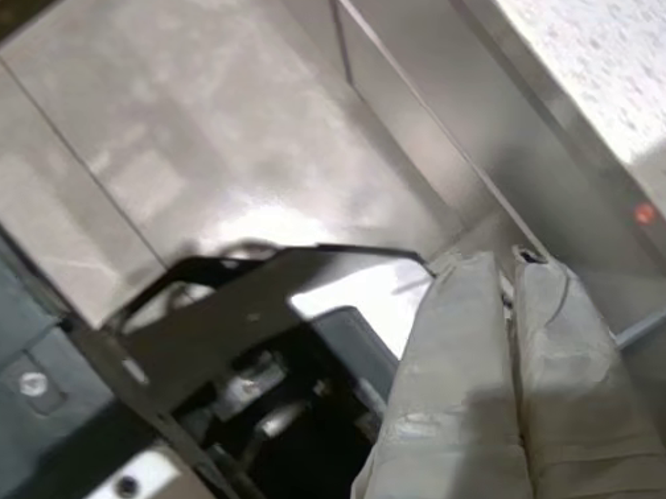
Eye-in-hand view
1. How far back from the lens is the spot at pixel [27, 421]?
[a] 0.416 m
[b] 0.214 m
a
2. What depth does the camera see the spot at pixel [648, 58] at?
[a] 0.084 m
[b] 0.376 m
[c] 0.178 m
b
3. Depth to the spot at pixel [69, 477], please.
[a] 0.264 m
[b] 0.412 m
b
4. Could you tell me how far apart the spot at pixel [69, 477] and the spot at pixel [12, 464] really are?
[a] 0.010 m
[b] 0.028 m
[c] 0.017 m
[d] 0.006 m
b
